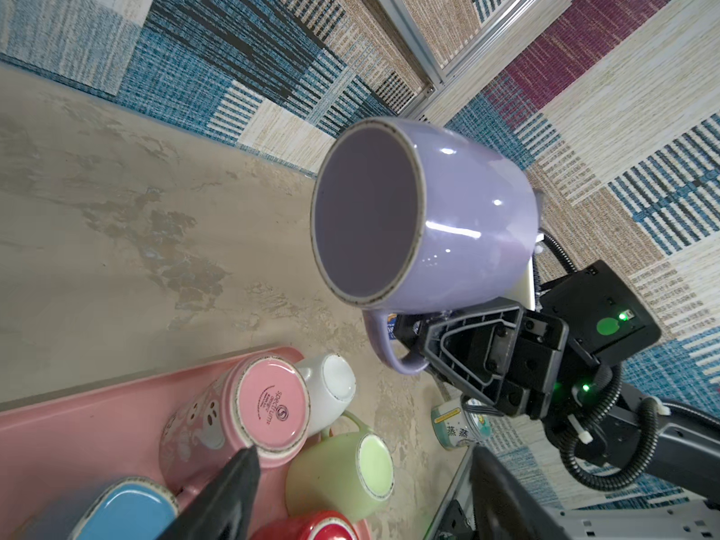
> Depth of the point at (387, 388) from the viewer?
Looks like 57.7 cm.
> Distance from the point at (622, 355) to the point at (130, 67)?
Somewhere around 67.9 cm.
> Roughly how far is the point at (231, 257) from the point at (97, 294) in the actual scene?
I'd say 17.2 cm.
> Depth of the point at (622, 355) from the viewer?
I'd estimate 23.1 cm.
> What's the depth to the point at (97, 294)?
About 30.9 cm from the camera.
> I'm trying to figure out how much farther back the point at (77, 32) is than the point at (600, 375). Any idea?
My estimate is 14.8 cm.
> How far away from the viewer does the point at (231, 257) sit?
Somewhere near 46.0 cm.
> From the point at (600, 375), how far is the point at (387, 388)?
approx 38.8 cm
